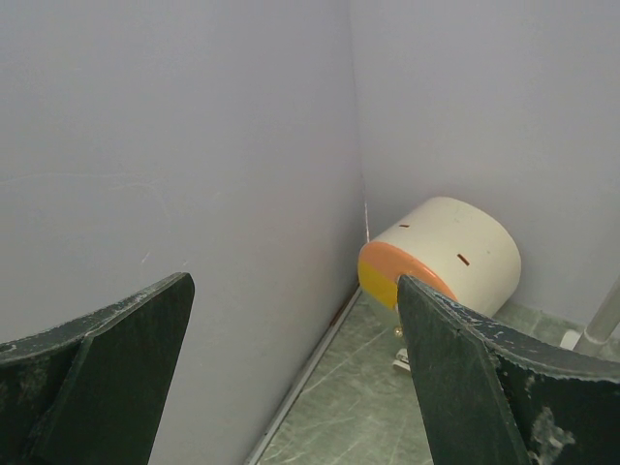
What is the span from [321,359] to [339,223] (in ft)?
0.901

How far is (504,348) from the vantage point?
82 mm

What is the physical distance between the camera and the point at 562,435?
0.060 meters

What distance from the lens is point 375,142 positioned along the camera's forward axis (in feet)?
2.316

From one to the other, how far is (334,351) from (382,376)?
0.106 metres

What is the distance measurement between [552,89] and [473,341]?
1.838 feet

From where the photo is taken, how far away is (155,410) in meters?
0.122

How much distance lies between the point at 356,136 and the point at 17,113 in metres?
0.542

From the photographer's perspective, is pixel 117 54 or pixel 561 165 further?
pixel 561 165

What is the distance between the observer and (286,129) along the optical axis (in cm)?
51.7

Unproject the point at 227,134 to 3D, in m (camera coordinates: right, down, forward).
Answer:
(-0.092, -0.114, 0.427)

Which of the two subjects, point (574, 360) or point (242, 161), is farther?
point (242, 161)

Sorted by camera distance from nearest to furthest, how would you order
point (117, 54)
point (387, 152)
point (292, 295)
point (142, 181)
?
point (117, 54)
point (142, 181)
point (292, 295)
point (387, 152)

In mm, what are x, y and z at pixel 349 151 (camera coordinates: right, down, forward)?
(73, -152, 694)

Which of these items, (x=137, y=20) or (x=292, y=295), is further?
(x=292, y=295)

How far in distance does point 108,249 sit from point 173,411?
0.243 m

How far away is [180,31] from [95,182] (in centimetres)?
15.9

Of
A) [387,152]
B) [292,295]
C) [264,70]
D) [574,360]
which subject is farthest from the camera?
[387,152]

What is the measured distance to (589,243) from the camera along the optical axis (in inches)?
24.43

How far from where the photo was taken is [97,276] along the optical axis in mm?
335

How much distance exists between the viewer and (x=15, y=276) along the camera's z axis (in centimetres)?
27.9

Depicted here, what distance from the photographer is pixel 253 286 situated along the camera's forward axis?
1.785 ft

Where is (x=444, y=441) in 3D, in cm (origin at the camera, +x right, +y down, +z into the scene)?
(3.9, 5.9, 10.8)
